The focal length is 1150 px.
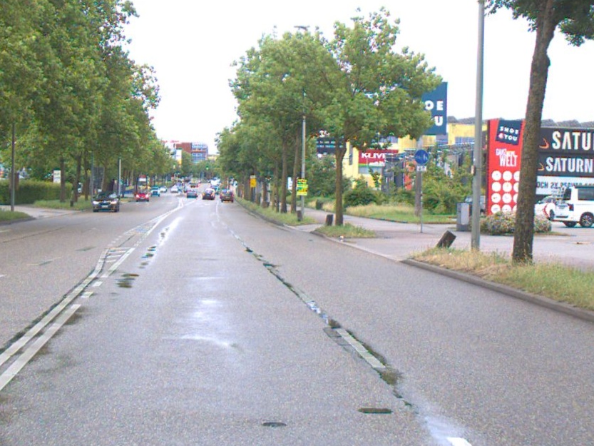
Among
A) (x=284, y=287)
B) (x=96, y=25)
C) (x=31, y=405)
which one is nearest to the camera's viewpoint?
(x=31, y=405)

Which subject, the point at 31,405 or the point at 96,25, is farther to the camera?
the point at 96,25

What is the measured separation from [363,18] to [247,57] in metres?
32.3

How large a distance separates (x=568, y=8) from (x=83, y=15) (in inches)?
1389

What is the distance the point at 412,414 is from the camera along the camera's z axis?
8.25 meters

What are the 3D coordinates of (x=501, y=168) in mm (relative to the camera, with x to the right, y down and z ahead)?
(8378, -2123, 47762)

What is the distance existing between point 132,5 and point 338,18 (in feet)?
49.6

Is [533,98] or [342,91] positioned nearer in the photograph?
[533,98]

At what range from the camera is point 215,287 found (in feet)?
60.8

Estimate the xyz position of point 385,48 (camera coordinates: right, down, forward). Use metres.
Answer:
(3.40, -6.38, 44.35)

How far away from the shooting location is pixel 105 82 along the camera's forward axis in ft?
177

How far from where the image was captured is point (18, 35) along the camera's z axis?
4174 cm

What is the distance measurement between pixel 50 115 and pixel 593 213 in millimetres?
26505

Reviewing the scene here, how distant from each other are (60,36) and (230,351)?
41.5m

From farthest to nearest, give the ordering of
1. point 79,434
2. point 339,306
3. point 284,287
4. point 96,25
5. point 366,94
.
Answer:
point 96,25, point 366,94, point 284,287, point 339,306, point 79,434

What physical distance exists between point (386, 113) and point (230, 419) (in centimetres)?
3658

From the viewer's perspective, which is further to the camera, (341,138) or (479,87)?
(341,138)

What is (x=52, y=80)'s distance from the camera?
163 ft

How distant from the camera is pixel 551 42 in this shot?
828 inches

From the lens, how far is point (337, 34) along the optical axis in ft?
153

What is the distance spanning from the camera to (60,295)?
54.6 ft

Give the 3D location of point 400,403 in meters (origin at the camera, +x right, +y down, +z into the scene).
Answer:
(0.76, 1.27, 8.61)

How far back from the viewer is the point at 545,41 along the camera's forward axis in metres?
20.2
